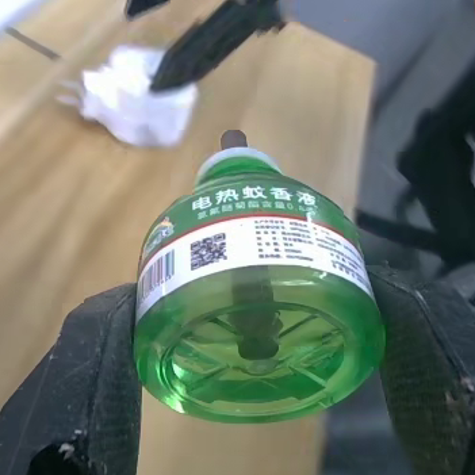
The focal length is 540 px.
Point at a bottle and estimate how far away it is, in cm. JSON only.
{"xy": [260, 324], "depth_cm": 8.3}
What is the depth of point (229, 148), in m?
0.124
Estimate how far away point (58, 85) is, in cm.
38.5
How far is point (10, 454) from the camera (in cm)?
6.0
